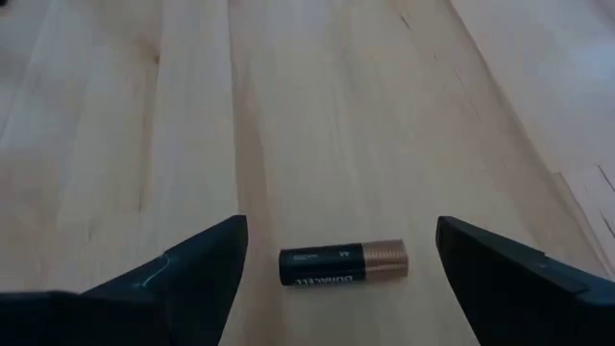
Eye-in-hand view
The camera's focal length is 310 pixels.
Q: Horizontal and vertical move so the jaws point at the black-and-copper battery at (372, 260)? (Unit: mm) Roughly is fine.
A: Right: 13 mm, down: 15 mm
